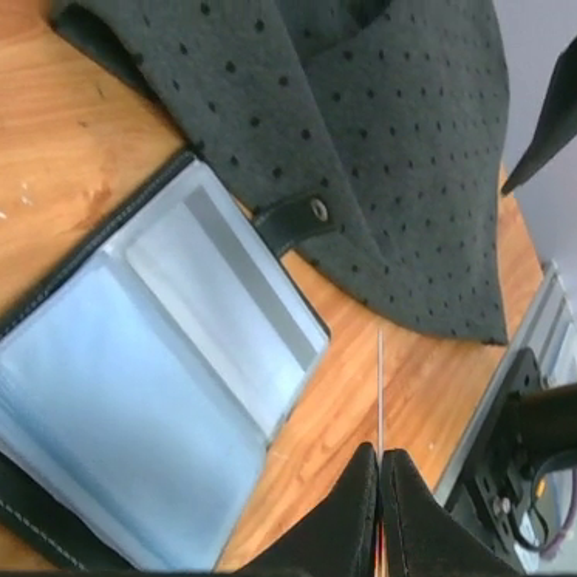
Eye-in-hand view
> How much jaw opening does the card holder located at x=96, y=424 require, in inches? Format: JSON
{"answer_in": 3.8}
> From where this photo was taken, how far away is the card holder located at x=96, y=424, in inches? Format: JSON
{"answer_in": 7.6}
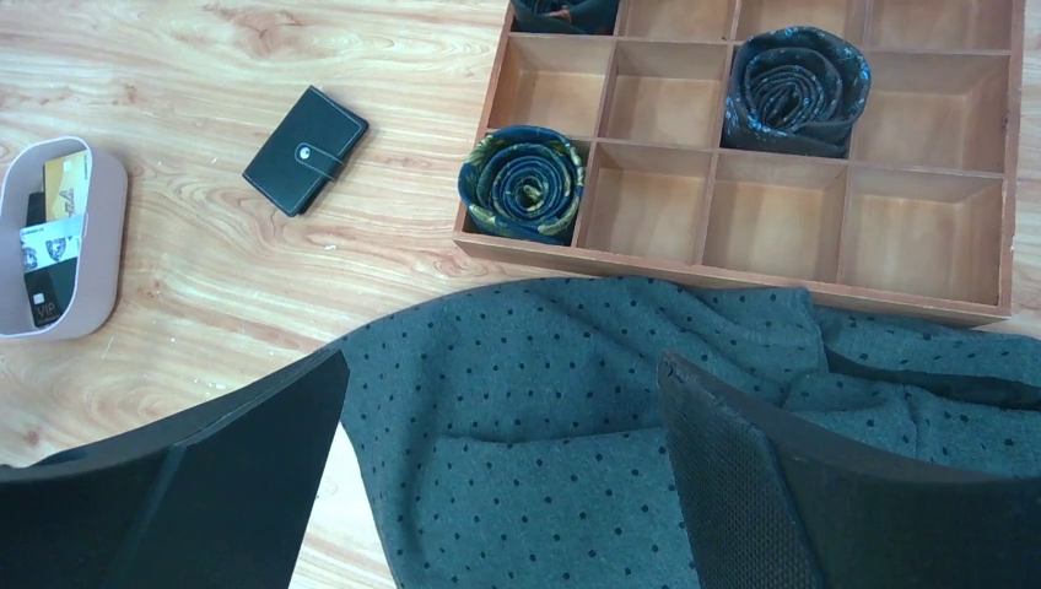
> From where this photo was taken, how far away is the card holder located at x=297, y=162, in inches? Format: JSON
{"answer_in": 18.2}
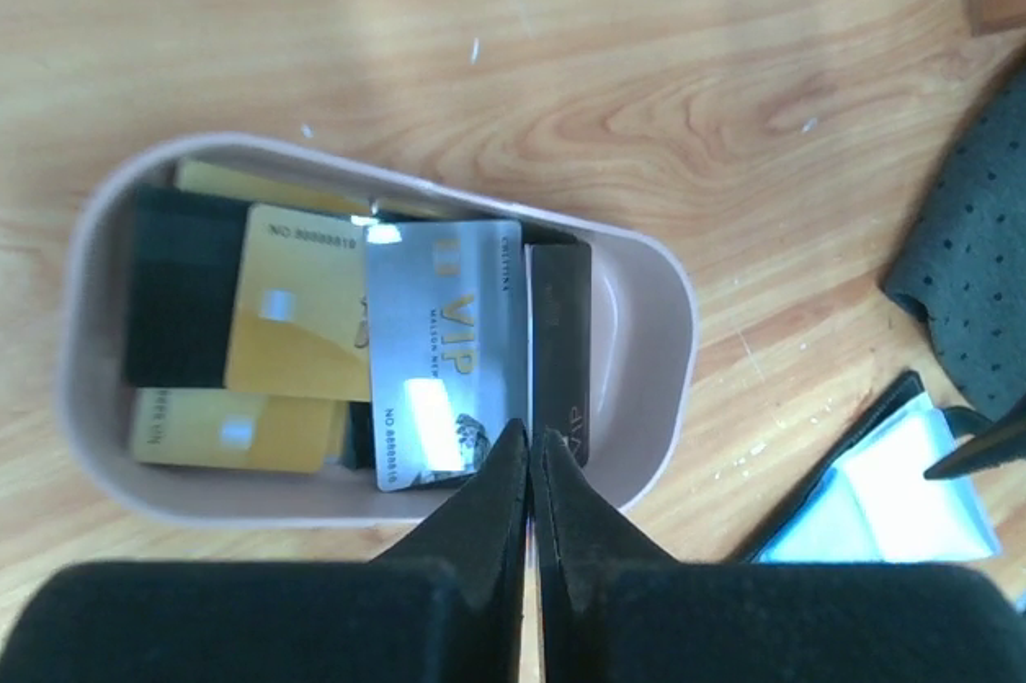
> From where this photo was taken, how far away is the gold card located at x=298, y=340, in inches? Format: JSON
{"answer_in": 8.2}
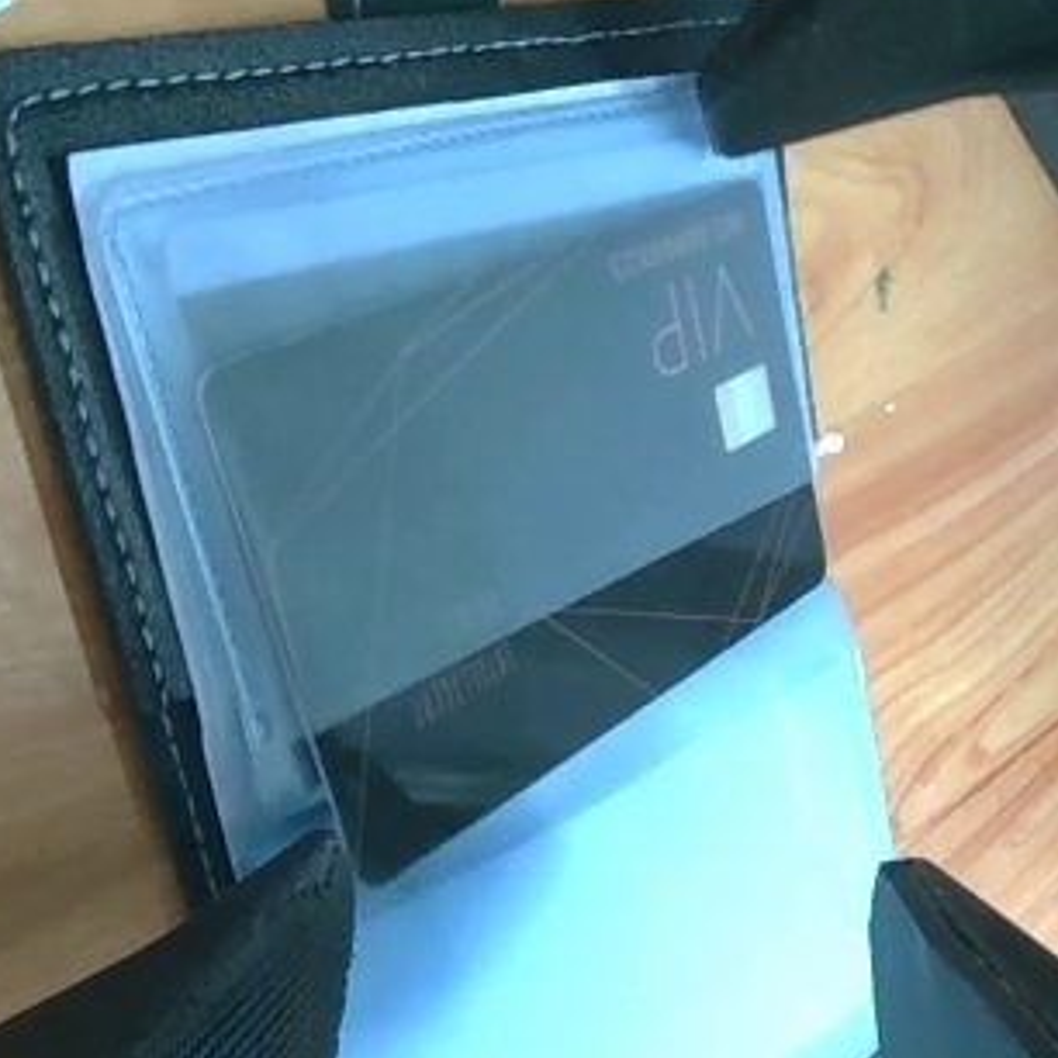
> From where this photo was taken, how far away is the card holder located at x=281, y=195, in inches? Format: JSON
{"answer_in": 5.6}
